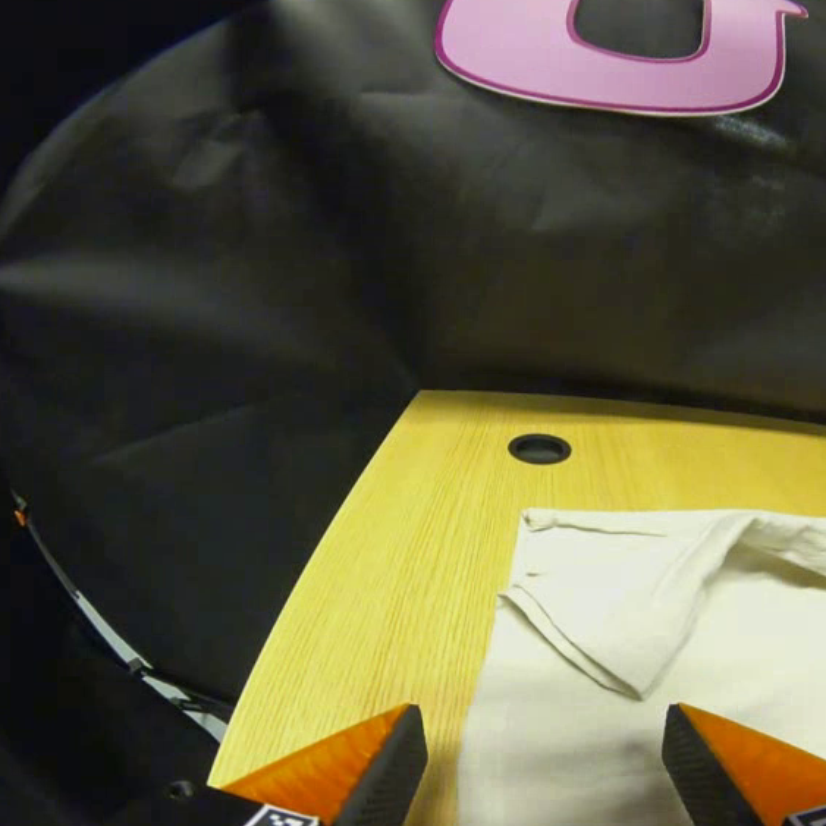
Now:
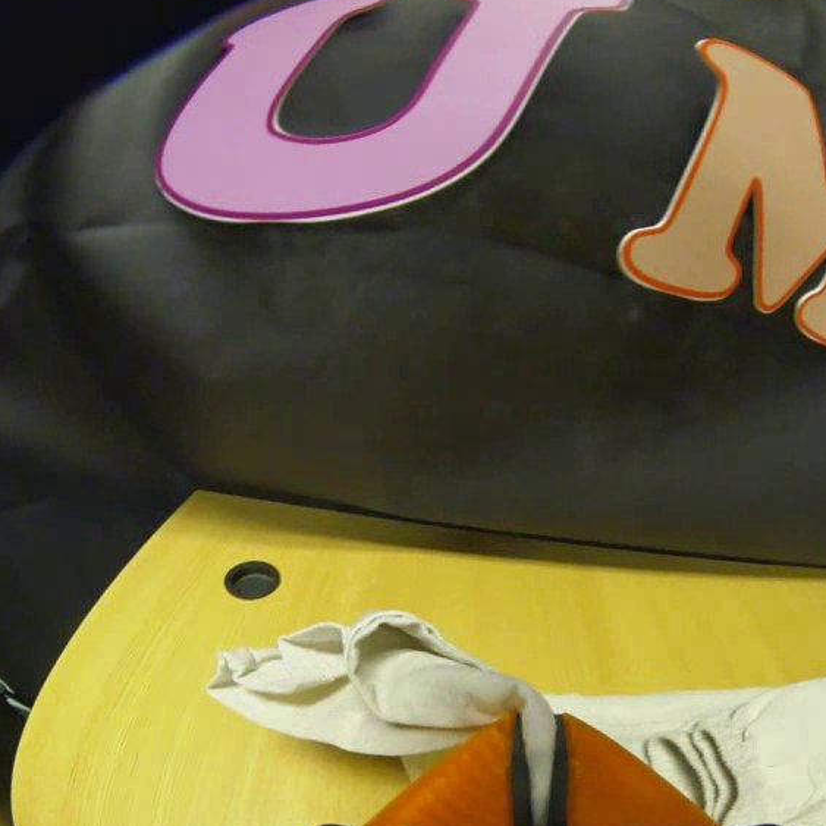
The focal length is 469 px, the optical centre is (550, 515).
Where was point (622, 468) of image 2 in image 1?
out of view
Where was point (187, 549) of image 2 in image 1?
[445, 433]
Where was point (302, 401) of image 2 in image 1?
[608, 266]
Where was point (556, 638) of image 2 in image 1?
out of view
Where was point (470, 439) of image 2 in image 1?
[745, 311]
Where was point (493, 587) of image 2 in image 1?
[762, 450]
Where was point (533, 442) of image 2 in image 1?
[790, 317]
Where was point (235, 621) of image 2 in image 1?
[545, 483]
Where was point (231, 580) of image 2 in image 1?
[516, 451]
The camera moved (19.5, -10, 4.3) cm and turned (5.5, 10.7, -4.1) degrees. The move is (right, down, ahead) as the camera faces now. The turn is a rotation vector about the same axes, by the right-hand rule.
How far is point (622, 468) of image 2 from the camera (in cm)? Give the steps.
Match in image 1: out of view, so can't triangulate
Depth: about 45.0 cm
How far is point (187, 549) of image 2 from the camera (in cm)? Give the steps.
Match in image 1: (445, 433)
Lens distortion: too large to triangulate
Depth: about 37.7 cm
